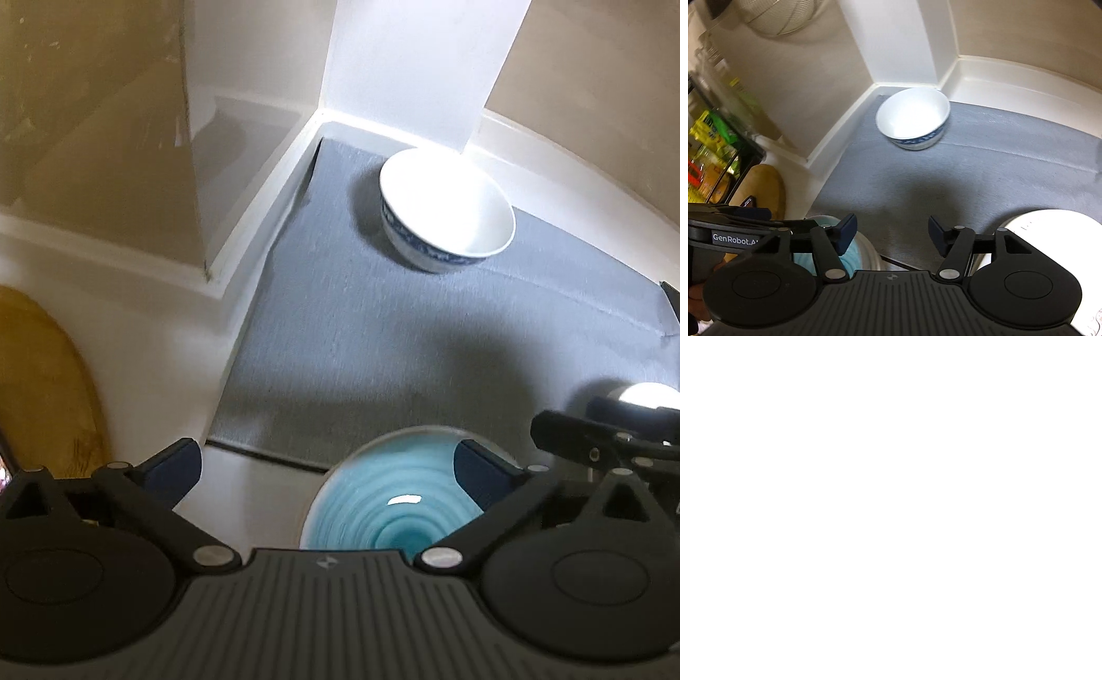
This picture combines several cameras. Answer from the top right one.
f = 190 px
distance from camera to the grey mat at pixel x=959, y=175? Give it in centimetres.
About 25.2 cm.
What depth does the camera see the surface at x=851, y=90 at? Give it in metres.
Approximately 0.346 m.
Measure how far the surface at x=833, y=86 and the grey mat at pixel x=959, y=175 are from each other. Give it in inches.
About 10.2 in apart.
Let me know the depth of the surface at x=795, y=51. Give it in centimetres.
It's 22.0 cm away.
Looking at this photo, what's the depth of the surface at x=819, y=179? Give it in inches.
13.0 in, roughly.
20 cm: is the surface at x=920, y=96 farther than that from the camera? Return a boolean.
True
